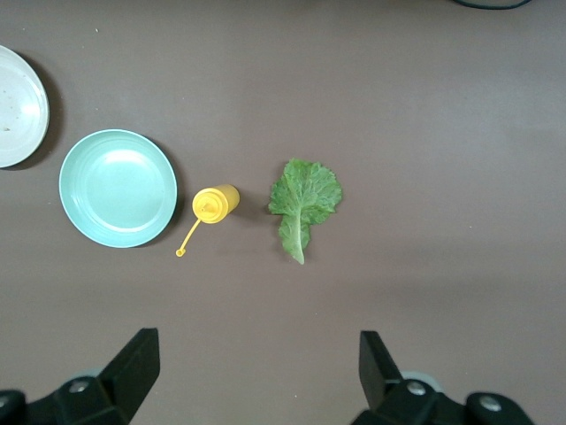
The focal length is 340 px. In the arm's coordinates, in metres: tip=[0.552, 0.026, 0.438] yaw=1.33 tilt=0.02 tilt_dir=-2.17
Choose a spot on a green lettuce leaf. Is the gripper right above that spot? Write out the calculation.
Green lettuce leaf: at (307, 192)
Where the gripper would land: (280, 220)
Gap right in the picture: about 0.046 m
Gap up in the picture: about 0.048 m
Picture right, in the arm's axes = (cos(yaw), sin(yaw)) = (cos(1.33), sin(1.33)) = (0.238, 0.971)
Picture up, in the arm's axes = (-sin(yaw), cos(yaw)) = (-0.971, 0.238)
Move = gap right * picture right + gap up * picture up = 0.046 * (0.238, 0.971) + 0.048 * (-0.971, 0.238) = (-0.036, 0.056) m
Target = tip + move = (0.552, 0.026) + (-0.036, 0.056) = (0.516, 0.082) m
Distance to move = sqrt((-0.036)^2 + 0.056^2) = 0.067 m
Lined up (within 0.02 m)? 0.067 >= 0.02, so no
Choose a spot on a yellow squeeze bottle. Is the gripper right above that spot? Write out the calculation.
Yellow squeeze bottle: at (215, 203)
Where the gripper would land: (280, 220)
Gap right in the picture: about -0.082 m
Gap up in the picture: about 0.043 m
Picture right, in the arm's axes = (cos(yaw), sin(yaw)) = (cos(1.33), sin(1.33)) = (0.238, 0.971)
Picture up, in the arm's axes = (-sin(yaw), cos(yaw)) = (-0.971, 0.238)
Move = gap right * picture right + gap up * picture up = -0.082 * (0.238, 0.971) + 0.043 * (-0.971, 0.238) = (-0.061, -0.069) m
Target = tip + move = (0.552, 0.026) + (-0.061, -0.069) = (0.491, -0.043) m
Distance to move = sqrt((-0.061)^2 + (-0.069)^2) = 0.092 m
Lined up (within 0.02 m)? 0.092 >= 0.02, so no
